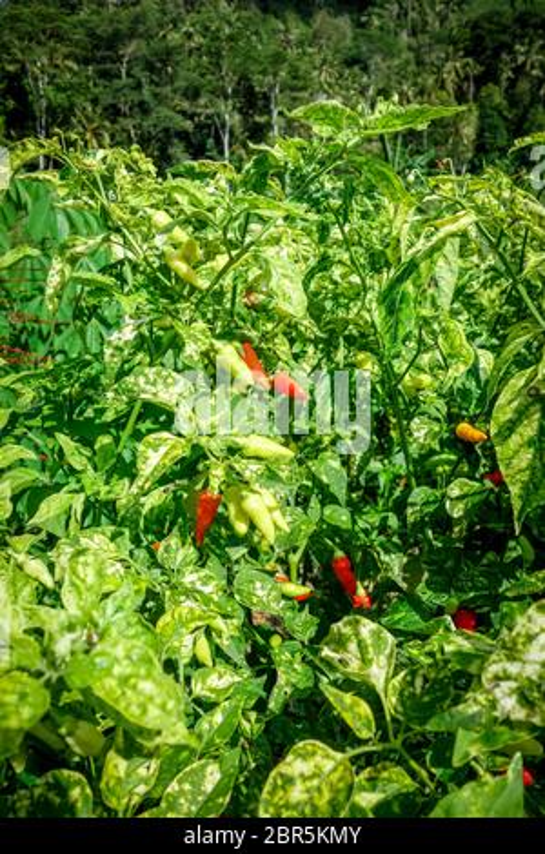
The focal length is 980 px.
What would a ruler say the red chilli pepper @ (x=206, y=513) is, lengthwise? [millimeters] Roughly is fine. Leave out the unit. 46
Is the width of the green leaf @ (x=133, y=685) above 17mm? Yes
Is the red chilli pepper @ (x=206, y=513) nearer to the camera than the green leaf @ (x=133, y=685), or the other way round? green leaf
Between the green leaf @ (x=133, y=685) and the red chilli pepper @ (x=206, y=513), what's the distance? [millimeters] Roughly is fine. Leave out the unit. 260
